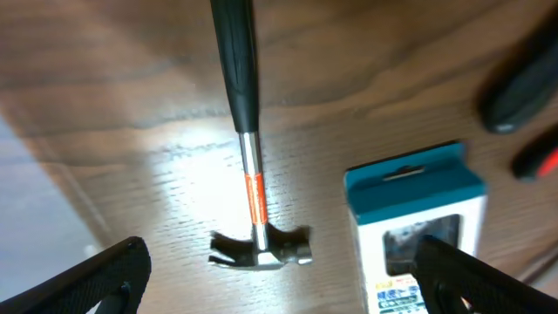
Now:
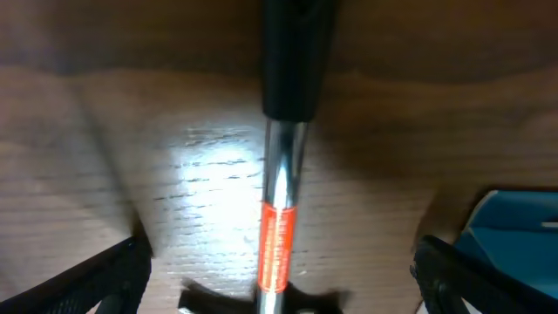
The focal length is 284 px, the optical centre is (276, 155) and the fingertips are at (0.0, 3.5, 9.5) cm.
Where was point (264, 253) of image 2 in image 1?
[250, 201]
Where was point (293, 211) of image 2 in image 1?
[260, 175]
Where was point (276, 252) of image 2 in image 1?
[256, 199]
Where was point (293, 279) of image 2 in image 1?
[274, 222]
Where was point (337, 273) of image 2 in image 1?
[298, 215]
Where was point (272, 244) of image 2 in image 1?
[253, 195]
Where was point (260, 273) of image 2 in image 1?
[251, 216]
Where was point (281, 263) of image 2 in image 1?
[260, 205]
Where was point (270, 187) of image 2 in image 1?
[246, 166]
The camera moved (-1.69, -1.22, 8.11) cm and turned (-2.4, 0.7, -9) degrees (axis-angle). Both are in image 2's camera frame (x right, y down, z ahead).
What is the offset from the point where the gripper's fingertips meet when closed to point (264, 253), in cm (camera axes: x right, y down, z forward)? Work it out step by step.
Match in image 1: (250, 201)
Lens distortion: small
Without the rotation = (250, 201) rotated by (2.4, -0.7, 9) degrees = (241, 184)
Disparity in y = 184 − 253 = -69 px
Pixels from centre = 184 − 155 = 29 px
Depth = (focal length × move down − pixels from centre × move ahead) / disparity = (284 × (-1.22) − 29 × 8.11) / (-69) = (-346.48 − 235.19) / (-69) = -581.67 / (-69) = 8.4 cm
Right of the camera = (x − centre x) × depth / focal length = (264 − 276) × 8.4 / 284 = -0.4 cm
Down from the camera = (y − centre y) × depth / focal length = (253 − 155) × 8.4 / 284 = 2.9 cm
Offset = (right, down, depth) − fingertips = (-0.4, 2.9, 8.4) − (0.0, 3.5, 9.5) = (-0.4, -0.6, -1.1) cm
Would the fingertips close on that exact spot? yes
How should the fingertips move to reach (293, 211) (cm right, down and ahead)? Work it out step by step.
Match in image 1: (260, 175)
Lens distortion: small
Without the rotation = (260, 175) rotated by (2.4, -0.7, 9) degrees = (255, 160)
Disparity in y = 160 − 211 = -51 px
Pixels from centre = 160 − 155 = 5 px
Depth = (focal length × move down − pixels from centre × move ahead) / disparity = (284 × (-1.22) − 5 × 8.11) / (-51) = (-346.48 − 40.55) / (-51) = -387.03 / (-51) = 7.6 cm
Right of the camera = (x − centre x) × depth / focal length = (293 − 276) × 7.6 / 284 = 0.5 cm
Down from the camera = (y − centre y) × depth / focal length = (211 − 155) × 7.6 / 284 = 1.5 cm
Offset = (right, down, depth) − fingertips = (0.5, 1.5, 7.6) − (0.0, 3.5, 9.5) = (0.5, -2.0, -1.9) cm
Would the fingertips close on that exact spot? no
